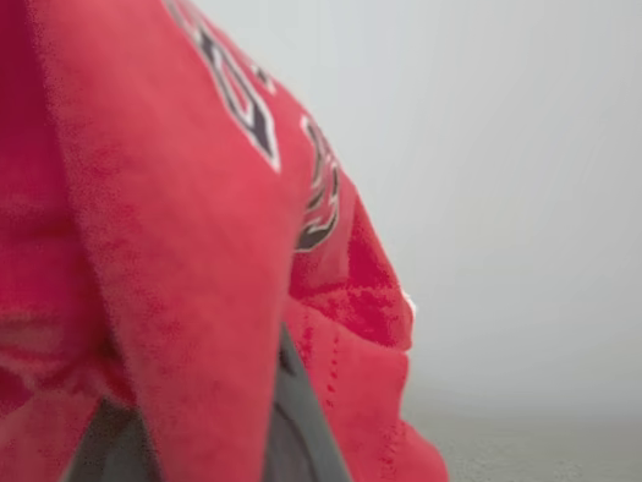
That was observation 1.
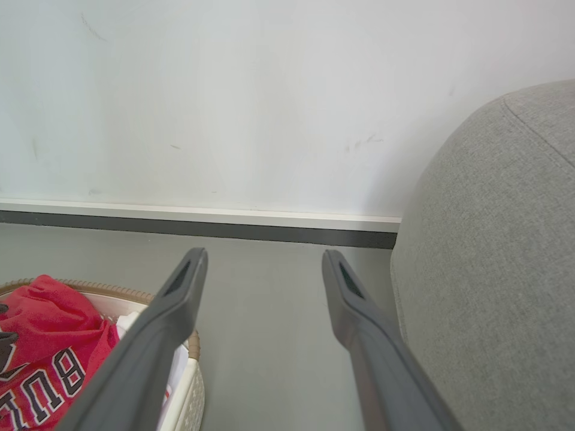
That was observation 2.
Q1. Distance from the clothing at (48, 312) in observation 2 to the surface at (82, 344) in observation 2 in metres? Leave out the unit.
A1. 0.05

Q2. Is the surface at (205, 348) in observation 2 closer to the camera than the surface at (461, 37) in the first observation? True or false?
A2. true

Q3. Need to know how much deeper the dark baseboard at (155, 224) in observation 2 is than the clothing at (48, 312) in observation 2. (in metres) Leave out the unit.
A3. 0.31

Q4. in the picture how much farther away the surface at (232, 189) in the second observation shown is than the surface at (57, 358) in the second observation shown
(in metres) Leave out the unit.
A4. 0.23

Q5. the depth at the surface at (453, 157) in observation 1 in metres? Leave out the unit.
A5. 0.53

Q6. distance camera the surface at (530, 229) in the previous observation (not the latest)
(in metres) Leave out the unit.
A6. 0.56

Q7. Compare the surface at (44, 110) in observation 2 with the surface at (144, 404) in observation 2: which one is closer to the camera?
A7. surface at (144, 404) in observation 2

